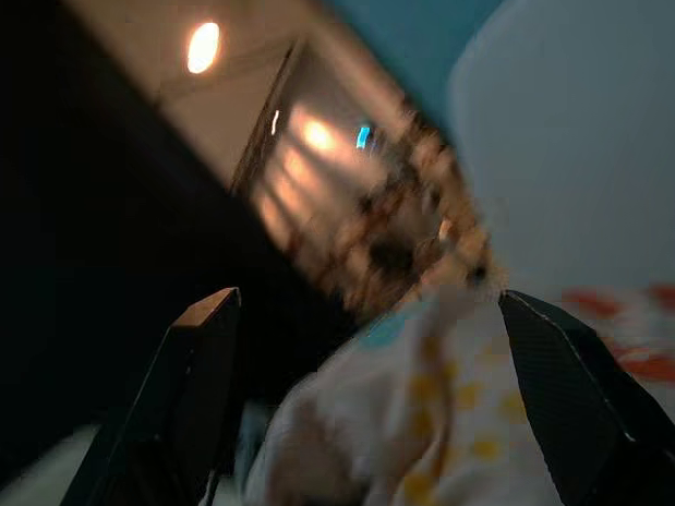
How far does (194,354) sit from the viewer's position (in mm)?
80

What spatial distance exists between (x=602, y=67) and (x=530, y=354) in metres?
0.385

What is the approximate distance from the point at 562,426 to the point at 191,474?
0.228ft

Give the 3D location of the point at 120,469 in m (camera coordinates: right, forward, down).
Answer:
(-0.033, 0.067, 0.033)

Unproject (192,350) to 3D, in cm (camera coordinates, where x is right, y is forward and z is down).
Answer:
(-2.6, 8.0, 1.8)

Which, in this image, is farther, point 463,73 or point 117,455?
point 463,73

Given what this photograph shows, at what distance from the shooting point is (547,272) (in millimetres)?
452

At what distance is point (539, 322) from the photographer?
95 millimetres

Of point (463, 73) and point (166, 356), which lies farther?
point (463, 73)

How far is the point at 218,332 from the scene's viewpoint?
9.6 cm

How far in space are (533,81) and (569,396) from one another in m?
0.425

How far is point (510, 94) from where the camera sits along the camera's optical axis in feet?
1.476

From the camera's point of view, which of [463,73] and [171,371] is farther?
[463,73]

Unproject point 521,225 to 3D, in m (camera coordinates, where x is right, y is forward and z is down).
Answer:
(0.194, 0.465, -0.030)

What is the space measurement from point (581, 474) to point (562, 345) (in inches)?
0.90

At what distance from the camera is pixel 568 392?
0.083 m

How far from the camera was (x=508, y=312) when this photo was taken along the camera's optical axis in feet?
0.368

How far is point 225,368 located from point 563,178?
1.379ft

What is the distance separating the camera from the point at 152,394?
7.2cm

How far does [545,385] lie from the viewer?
92 mm
